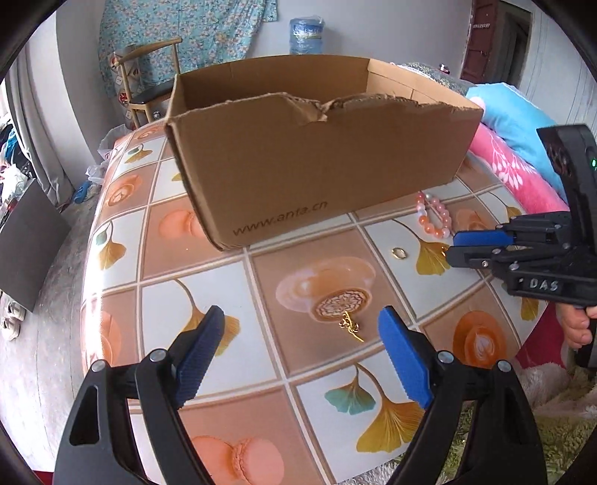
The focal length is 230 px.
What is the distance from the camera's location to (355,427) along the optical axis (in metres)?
0.104

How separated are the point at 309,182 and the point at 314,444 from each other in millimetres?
167

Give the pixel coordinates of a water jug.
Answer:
(306, 36)

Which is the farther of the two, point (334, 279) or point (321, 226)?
point (321, 226)

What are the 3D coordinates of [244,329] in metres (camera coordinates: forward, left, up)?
(0.141, 0.036, -0.051)

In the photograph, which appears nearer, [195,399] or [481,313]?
[195,399]

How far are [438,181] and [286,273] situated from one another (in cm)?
21.1

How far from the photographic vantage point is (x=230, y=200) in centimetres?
13.5

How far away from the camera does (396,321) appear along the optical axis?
95 mm

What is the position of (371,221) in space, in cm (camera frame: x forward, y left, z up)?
(19.7, -6.4, 2.6)

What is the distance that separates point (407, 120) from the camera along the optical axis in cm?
13.4

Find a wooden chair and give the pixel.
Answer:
(152, 94)

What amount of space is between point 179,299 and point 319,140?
145mm

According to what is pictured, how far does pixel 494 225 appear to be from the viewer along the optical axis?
20.4cm

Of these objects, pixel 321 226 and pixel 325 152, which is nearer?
pixel 325 152

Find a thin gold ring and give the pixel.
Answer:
[398,254]

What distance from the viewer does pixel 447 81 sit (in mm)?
453

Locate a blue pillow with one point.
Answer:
(514,123)

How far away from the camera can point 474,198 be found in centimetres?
22.9

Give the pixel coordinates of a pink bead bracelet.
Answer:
(433, 218)

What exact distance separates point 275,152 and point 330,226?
0.089 m

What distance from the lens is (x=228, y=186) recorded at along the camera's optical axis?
12.7 centimetres

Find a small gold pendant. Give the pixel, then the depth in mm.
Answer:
(350,328), 142 mm
